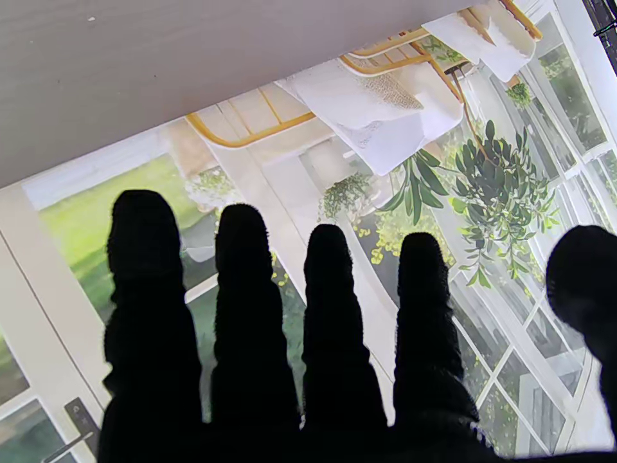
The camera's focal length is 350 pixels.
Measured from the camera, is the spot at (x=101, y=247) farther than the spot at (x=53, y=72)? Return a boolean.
true
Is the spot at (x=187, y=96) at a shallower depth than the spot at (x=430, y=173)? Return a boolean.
true
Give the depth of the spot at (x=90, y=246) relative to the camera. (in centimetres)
41.3 cm
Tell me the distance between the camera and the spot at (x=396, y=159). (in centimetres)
59.7 cm
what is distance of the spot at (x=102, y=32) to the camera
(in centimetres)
24.7 cm
